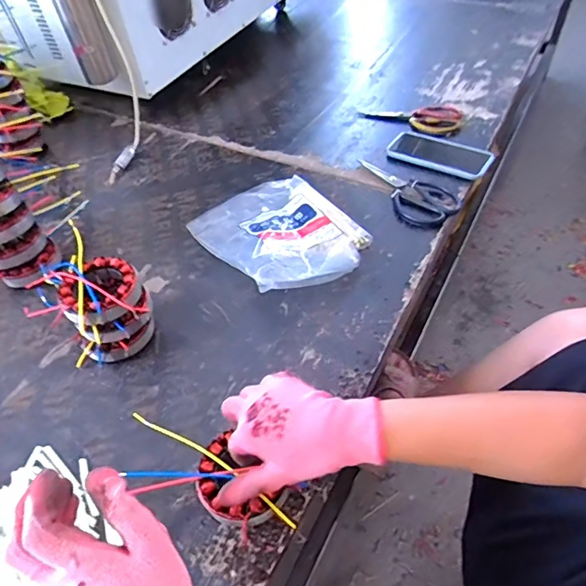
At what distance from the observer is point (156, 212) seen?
74.0cm

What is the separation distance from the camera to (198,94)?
1.002 m

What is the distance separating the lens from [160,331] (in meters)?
0.579

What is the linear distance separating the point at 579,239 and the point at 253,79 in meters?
1.045

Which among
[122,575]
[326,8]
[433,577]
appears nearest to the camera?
[122,575]

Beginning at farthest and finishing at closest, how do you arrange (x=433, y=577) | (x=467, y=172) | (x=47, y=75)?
(x=47, y=75) → (x=433, y=577) → (x=467, y=172)

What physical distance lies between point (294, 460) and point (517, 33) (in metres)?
1.152

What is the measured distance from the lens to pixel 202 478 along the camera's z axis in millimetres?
421

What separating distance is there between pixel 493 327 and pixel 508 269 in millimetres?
213

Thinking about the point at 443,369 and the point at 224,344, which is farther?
the point at 443,369

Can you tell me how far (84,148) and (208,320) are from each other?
20.76 inches

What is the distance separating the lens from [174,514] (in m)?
0.432

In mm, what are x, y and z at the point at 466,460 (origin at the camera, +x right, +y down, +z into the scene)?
(136, 131, 356)

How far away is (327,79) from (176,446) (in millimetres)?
868

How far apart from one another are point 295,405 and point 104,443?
235 millimetres

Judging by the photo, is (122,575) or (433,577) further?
(433,577)

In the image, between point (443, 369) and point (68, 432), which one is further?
point (443, 369)

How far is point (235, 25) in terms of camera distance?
106.7 centimetres

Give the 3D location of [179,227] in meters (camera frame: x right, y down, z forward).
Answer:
(-0.177, -0.103, 0.711)

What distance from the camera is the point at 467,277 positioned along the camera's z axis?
1296 mm

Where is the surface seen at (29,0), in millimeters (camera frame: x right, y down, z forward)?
(-498, -552, 859)

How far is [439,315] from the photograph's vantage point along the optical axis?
48.26 inches

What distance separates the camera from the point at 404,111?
2.922 ft
